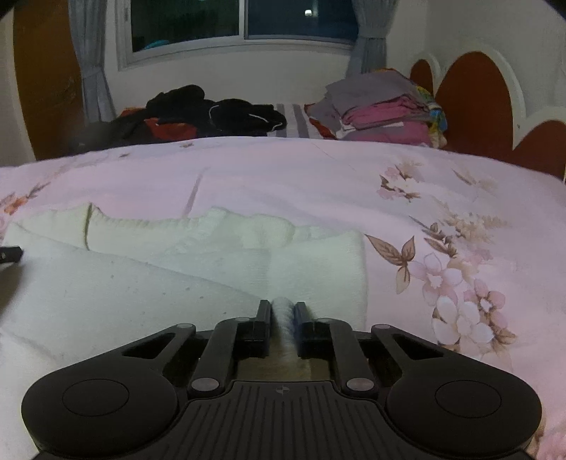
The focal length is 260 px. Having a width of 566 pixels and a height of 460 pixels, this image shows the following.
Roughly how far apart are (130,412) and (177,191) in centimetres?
25.7

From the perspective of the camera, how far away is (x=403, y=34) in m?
1.199

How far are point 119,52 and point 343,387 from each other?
7.062 feet

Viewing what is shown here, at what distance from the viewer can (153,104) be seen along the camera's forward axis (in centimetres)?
112.9

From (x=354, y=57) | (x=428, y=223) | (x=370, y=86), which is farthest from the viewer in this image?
(x=354, y=57)

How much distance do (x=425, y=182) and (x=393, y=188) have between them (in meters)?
0.060

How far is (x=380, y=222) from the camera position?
24.8 centimetres

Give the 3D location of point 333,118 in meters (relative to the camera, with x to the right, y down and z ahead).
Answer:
(0.259, -0.648, 1.217)

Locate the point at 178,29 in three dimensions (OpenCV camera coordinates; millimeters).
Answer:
(-706, -1460, 1228)

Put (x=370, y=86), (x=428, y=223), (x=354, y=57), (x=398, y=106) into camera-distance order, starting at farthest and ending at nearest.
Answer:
1. (x=354, y=57)
2. (x=370, y=86)
3. (x=398, y=106)
4. (x=428, y=223)

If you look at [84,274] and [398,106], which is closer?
[84,274]

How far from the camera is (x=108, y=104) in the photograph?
1.384 metres

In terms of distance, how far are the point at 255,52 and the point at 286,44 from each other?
0.686 ft

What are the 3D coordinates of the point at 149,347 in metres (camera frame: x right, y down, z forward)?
(-0.044, 0.034, 0.074)

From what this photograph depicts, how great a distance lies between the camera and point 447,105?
105.2 centimetres

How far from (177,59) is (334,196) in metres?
1.770

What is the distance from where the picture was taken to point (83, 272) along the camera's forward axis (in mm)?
175

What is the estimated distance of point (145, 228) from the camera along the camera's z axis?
22.2 centimetres

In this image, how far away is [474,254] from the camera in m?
0.214

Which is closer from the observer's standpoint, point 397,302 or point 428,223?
point 397,302

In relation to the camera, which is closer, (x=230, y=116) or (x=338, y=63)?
(x=230, y=116)

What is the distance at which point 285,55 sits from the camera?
1.395m

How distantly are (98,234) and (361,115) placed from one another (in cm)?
114.9
